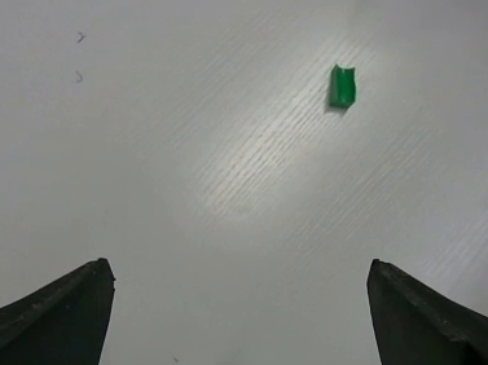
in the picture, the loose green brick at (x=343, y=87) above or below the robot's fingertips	above
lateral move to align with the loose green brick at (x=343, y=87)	3in right
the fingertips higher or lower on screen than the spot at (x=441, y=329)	higher
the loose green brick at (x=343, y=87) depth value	15in
